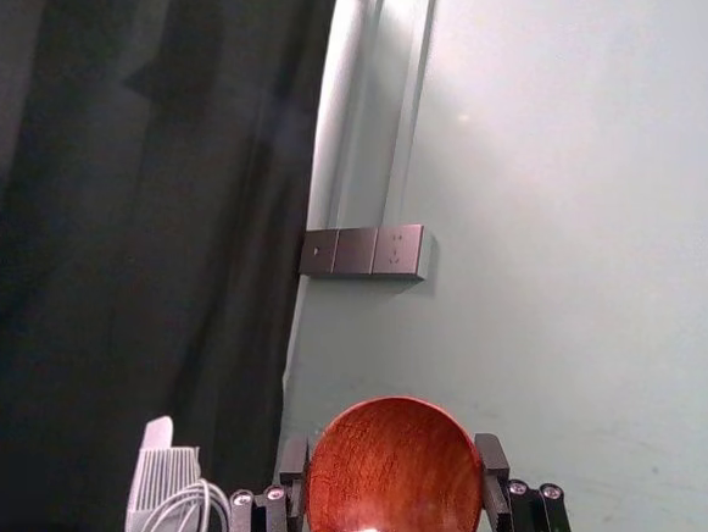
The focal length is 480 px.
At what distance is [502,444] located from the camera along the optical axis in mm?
669

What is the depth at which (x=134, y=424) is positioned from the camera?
80.0cm

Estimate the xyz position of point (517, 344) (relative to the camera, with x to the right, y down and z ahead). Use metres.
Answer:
(0.239, 0.115, 0.696)

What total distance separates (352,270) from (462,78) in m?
0.399

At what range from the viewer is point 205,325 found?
2.854 ft

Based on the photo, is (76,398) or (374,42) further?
(374,42)

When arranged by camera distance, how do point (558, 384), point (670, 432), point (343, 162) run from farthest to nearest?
point (343, 162)
point (558, 384)
point (670, 432)

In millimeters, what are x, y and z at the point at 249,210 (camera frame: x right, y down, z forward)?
(-202, -107, 932)

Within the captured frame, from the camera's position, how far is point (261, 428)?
88.0 centimetres

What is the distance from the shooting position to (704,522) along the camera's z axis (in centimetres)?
52.3

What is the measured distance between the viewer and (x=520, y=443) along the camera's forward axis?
2.152ft

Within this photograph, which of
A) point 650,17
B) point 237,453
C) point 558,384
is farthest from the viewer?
point 237,453

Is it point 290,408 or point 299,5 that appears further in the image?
point 299,5

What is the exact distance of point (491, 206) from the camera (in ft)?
2.545

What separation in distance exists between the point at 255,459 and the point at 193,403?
0.152 metres

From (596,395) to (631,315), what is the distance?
0.115m

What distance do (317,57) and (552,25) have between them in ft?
1.565

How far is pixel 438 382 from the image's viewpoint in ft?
2.463

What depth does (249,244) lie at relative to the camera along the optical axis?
0.928 m

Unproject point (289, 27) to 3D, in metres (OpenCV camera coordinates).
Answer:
(-0.132, -0.489, 0.991)

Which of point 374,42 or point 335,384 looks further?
point 374,42

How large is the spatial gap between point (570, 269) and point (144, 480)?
0.610 m

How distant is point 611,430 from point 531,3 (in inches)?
27.28
